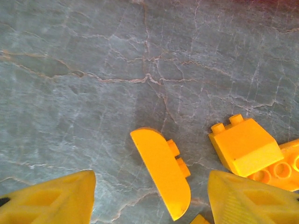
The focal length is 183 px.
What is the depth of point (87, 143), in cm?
15.1
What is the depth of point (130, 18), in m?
0.155
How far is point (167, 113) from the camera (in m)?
0.151
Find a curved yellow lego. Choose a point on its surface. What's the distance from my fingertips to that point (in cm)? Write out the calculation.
Where the fingertips would meet: at (152, 179), depth ≈ 9.3 cm
Curved yellow lego: at (161, 170), depth ≈ 11.8 cm
Ahead = object depth - fingertip depth = 11.8 - 9.3 = 2.5 cm
Right of the fingertips ≈ 0.6 cm
Down from the fingertips ≈ 0.4 cm
Distance = √(ahead² + right² + down²) = √(2.5² + 0.6² + 0.4²) = 2.6 cm
